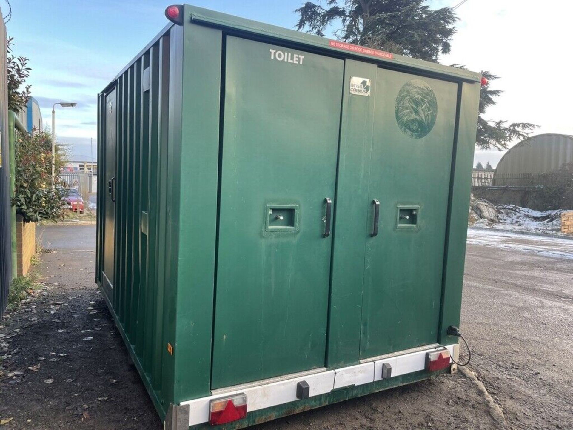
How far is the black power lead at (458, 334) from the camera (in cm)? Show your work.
Edge pixels: (454, 326), (465, 366)
Physical size ≈ 34.8 cm
Apparent size = √((465 - 454)² + (366 - 326)²) = 41 px
Focal length ≈ 440 px
Depth = focal length · physical size / apparent size = 440 · 34.8 / 41 = 373.5 cm
